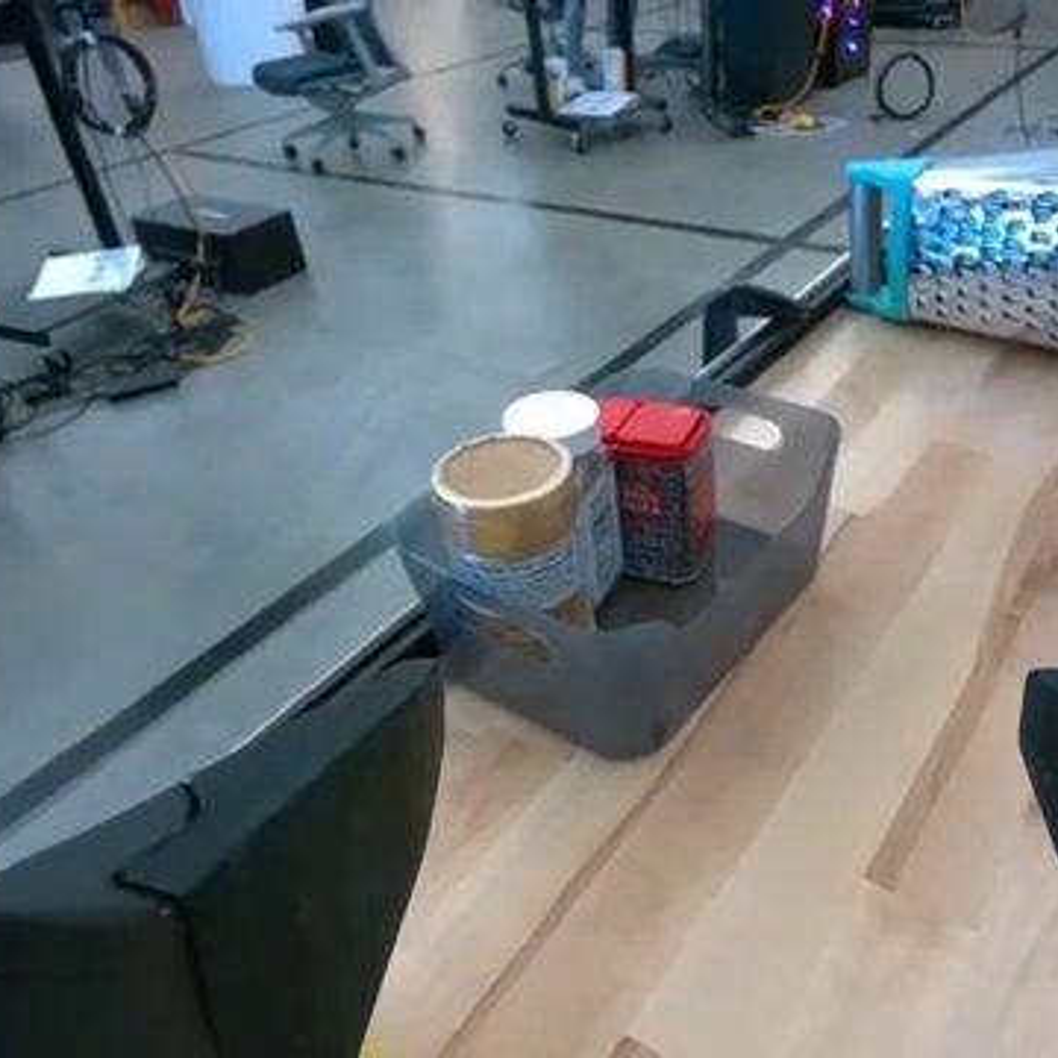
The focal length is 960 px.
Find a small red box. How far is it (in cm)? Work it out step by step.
Pixel: (656, 430)
Edge pixels: (654, 400), (669, 579)
Span in the image = sqrt((669 - 654)^2 + (579 - 400)^2) = 180 px
Real span: about 8.2 cm
Distance from the camera = focal length * real span / span in the image = 960 * 8.2 / 180 = 43.7 cm
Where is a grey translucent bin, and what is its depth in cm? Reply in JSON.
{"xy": [618, 680], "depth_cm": 34.8}
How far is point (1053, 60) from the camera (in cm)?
324.0
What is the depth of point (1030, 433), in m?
0.49
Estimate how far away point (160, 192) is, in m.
3.15
